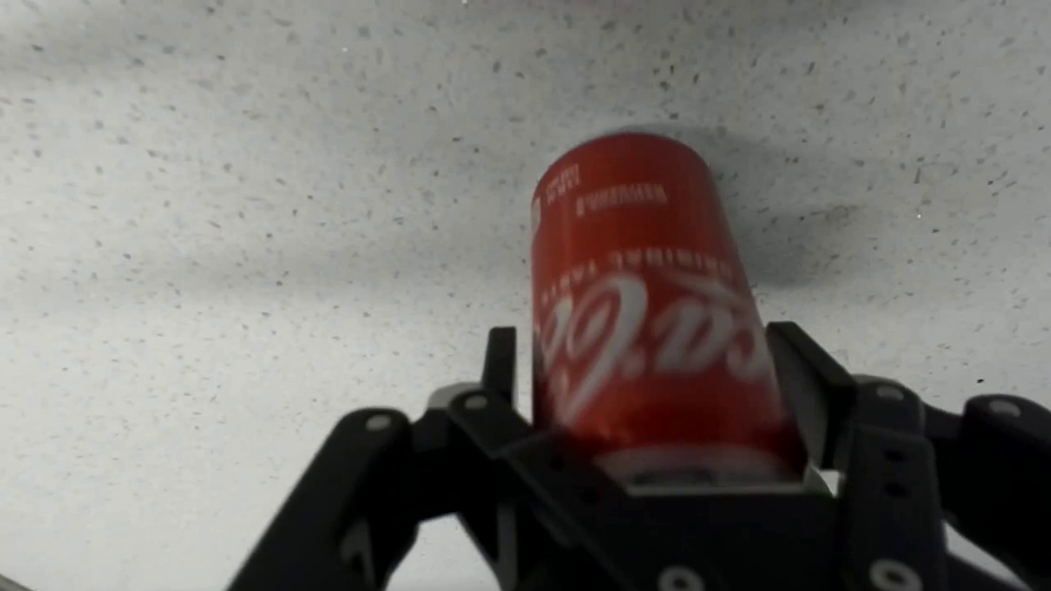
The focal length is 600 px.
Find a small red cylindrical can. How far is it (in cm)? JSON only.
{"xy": [654, 382], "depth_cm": 12.8}
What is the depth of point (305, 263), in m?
0.21
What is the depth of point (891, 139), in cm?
17.1
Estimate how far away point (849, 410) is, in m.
0.12
